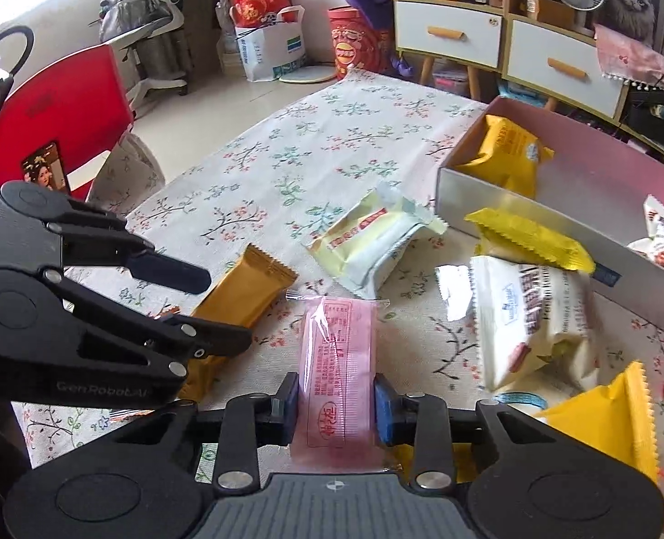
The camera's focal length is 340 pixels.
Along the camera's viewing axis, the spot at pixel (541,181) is 25.9 cm out.
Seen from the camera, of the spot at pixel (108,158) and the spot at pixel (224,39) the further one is the spot at pixel (224,39).
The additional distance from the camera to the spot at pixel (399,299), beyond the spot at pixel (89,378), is 12.2 cm.
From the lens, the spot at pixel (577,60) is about 62.1 cm away.
